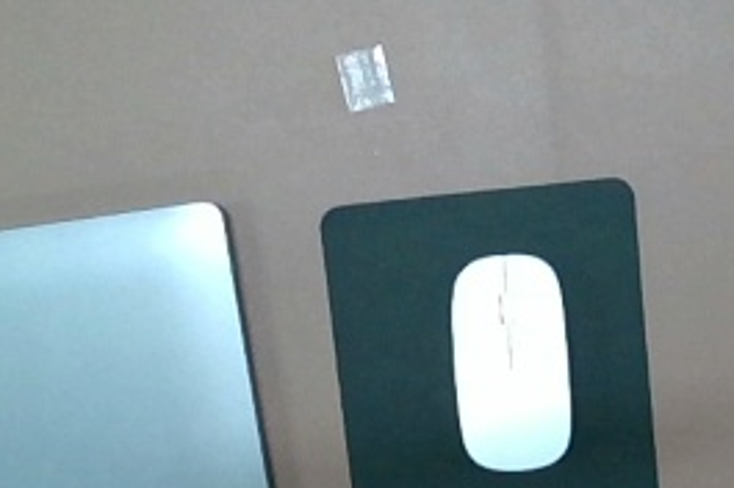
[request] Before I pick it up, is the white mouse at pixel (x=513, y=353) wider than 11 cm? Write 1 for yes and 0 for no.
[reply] 0
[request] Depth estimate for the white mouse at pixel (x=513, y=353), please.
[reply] Roughly 56.6 cm.
